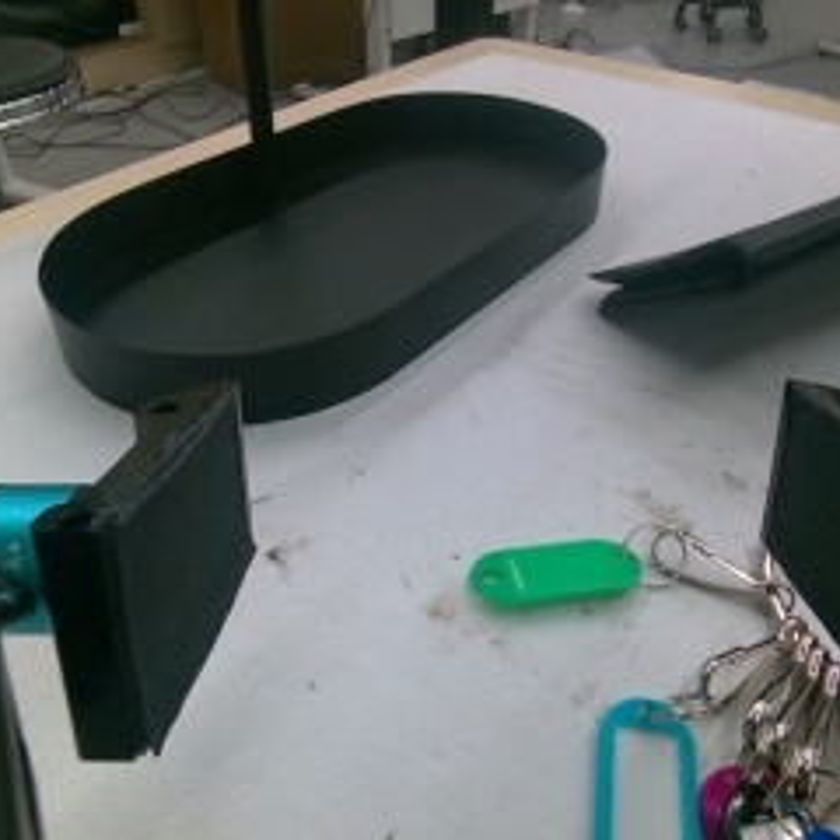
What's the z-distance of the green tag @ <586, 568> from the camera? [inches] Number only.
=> 8.3
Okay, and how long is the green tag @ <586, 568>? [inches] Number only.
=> 1.8
